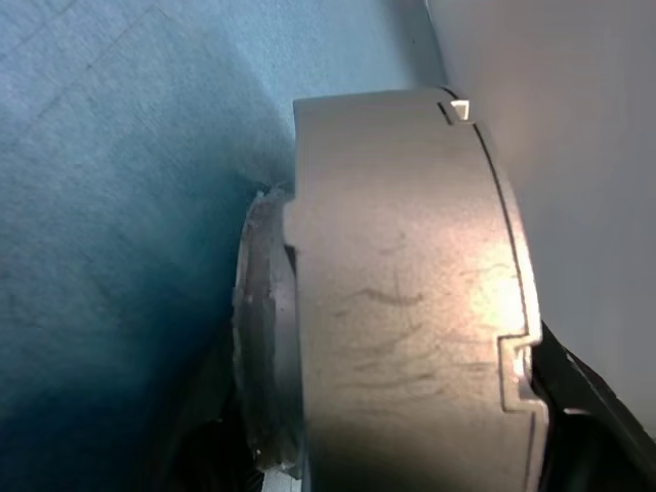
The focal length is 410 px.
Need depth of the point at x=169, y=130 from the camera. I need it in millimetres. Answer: About 93 mm.
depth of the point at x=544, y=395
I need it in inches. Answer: Somewhere near 2.4 in.
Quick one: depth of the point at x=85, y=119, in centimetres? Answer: It's roughly 7.6 cm from the lens.
